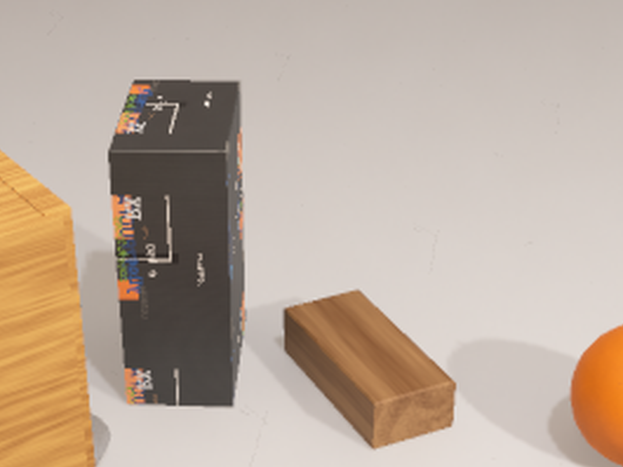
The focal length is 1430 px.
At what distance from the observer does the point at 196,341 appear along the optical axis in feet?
2.61

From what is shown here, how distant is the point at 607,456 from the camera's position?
75.5 centimetres

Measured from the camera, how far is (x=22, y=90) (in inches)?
48.24

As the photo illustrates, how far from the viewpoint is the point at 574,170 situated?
108.6cm
